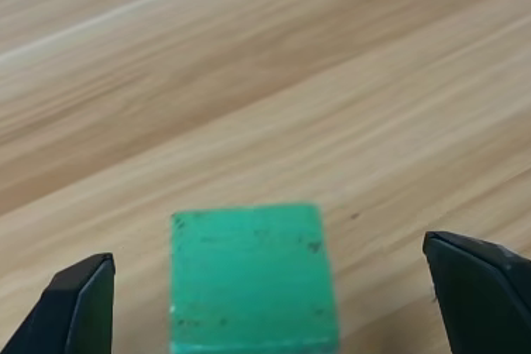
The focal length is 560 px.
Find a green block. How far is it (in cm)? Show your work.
Position in the image: (252, 287)
Edge pixels: (169, 307), (333, 296)
Size in the image = √((333 − 169)² + (307 − 296)²) = 164 px
Actual size ≈ 4.0 cm
Depth = focal length × actual size ÷ size in the image = 560 × 4.0 ÷ 164 = 13.7 cm
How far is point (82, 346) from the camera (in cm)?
9.4
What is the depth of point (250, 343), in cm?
12.8
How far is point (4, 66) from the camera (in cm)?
24.9
